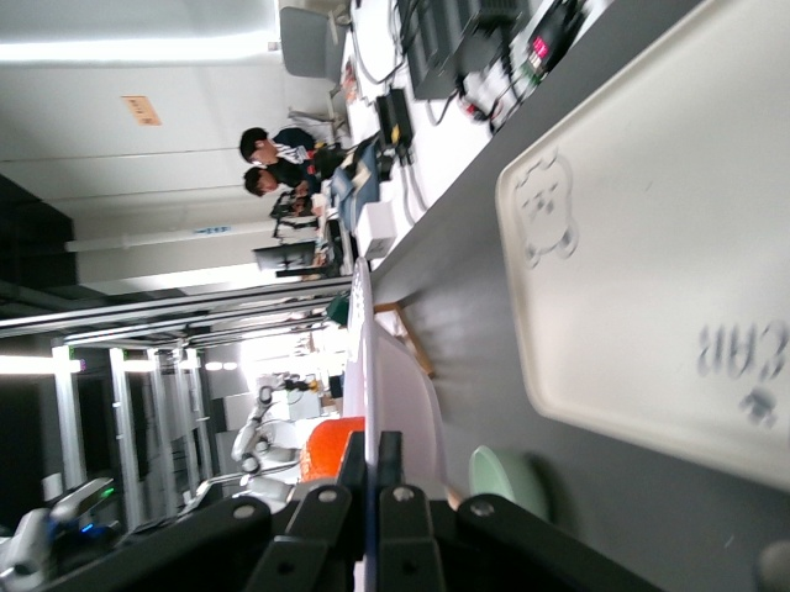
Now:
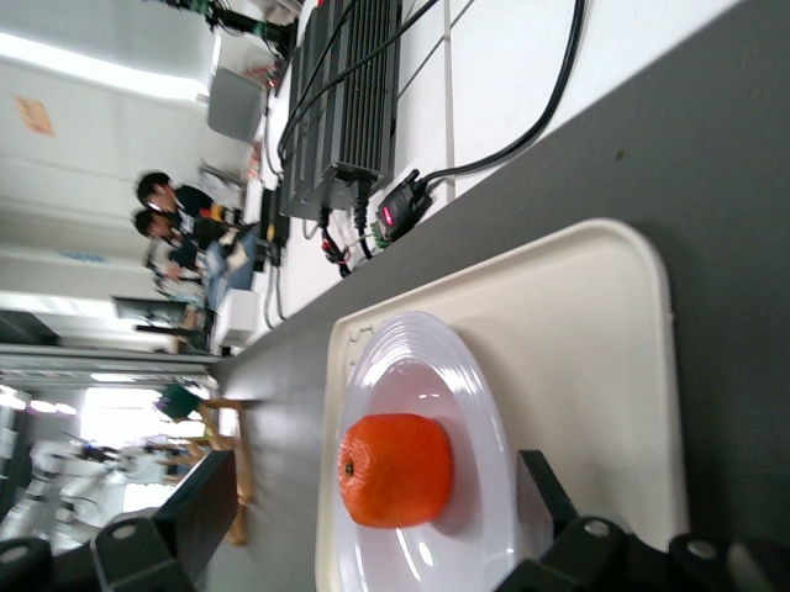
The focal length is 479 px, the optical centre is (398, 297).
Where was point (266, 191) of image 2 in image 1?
[379, 99]
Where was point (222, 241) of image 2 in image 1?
[343, 164]
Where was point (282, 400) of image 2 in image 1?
[445, 279]
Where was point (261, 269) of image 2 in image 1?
[387, 178]
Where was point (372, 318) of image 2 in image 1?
[541, 151]
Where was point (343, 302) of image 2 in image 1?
[501, 156]
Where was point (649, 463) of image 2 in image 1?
out of view
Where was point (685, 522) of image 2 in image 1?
out of view
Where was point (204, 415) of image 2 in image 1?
hidden
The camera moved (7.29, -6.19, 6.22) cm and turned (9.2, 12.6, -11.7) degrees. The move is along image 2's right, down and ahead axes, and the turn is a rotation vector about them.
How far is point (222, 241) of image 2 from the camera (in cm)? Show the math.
In image 1: (343, 164)
Lens distortion: small
Without the rotation = (343, 164) rotated by (-9.2, -12.6, 11.7) degrees = (257, 221)
Shift in x = 257 - 222 = 35 px
Pixels from centre = 257 - 398 = -141 px
Depth = (focal length × move right - pixels from centre × move ahead) / shift = (479 × 7.29 - (-141) × 6.22) / 35 = (3491.91 - (-877.02)) / 35 = 4368.93 / 35 = 124.8 cm
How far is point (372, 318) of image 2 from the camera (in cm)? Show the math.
In image 1: (541, 151)
Lens distortion: small
Without the rotation = (541, 151) rotated by (-9.2, -12.6, 11.7) degrees = (446, 255)
Shift in x = 446 - 372 = 74 px
Pixels from centre = 446 - 398 = 48 px
Depth = (focal length × move right - pixels from centre × move ahead) / shift = (479 × 7.29 - 48 × 6.22) / 74 = (3491.91 - 298.56) / 74 = 3193.35 / 74 = 43.2 cm
